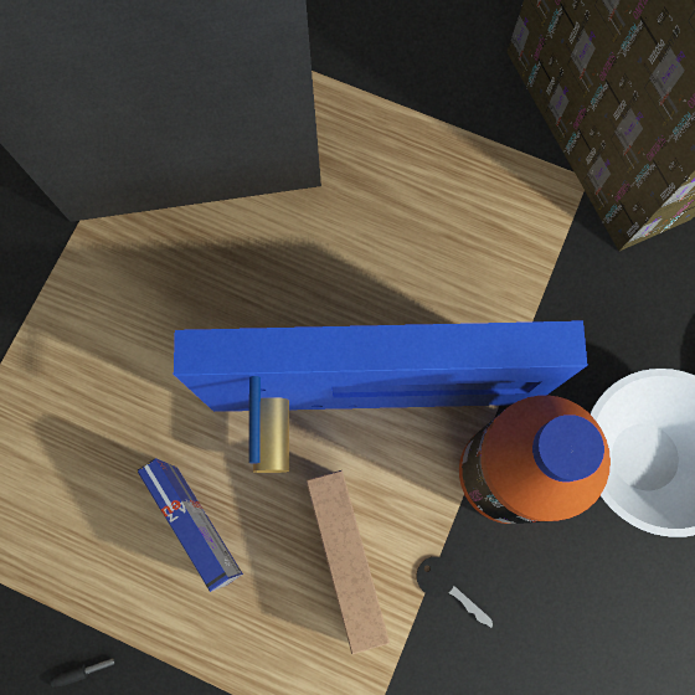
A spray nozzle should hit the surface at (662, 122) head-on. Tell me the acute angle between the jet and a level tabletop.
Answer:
About 0 degrees.
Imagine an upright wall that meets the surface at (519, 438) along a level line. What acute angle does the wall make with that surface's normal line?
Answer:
About 56 degrees.
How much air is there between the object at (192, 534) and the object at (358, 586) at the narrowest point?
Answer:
About 54 millimetres.
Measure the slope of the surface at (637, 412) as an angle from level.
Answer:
About 57 degrees.
